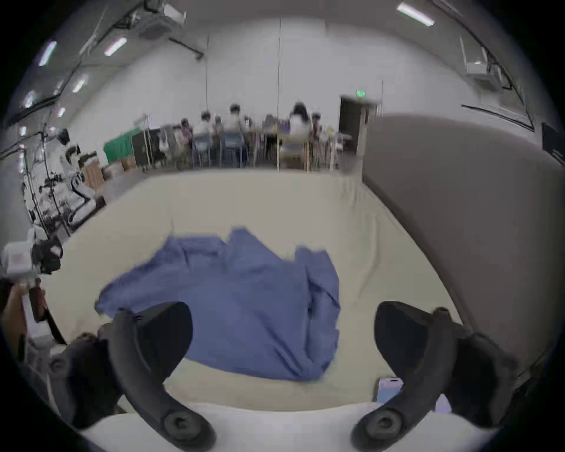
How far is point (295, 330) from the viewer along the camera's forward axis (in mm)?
313

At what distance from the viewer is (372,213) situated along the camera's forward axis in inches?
31.93

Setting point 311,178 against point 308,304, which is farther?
point 311,178

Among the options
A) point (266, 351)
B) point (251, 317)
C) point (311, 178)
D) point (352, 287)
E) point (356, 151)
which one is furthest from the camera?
point (356, 151)

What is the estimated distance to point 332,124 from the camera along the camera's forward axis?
195.57 inches

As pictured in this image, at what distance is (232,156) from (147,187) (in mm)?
2308

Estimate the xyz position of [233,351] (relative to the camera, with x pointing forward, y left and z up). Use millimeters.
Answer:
(269, 98, -254)

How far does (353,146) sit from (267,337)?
292.82 inches

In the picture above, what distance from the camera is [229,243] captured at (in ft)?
1.84

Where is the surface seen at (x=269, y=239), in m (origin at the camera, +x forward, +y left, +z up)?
(0.597, 0.046, -0.049)

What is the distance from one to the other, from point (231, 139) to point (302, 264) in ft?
10.13

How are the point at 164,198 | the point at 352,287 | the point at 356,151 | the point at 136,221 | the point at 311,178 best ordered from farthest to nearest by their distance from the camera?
the point at 356,151 > the point at 311,178 > the point at 164,198 > the point at 136,221 > the point at 352,287

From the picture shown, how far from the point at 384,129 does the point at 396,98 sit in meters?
6.46

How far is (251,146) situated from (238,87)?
3.31 meters

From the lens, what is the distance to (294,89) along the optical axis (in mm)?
4408

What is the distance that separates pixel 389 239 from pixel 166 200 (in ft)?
4.01

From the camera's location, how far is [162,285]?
1.217 ft

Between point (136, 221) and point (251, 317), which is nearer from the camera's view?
point (251, 317)

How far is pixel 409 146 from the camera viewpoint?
551 millimetres

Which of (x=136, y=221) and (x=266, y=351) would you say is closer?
(x=266, y=351)

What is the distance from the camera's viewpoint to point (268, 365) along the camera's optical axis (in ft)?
0.82

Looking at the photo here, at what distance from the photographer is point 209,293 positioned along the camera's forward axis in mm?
377

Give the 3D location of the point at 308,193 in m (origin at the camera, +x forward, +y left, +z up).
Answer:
(1.013, -0.162, 0.203)
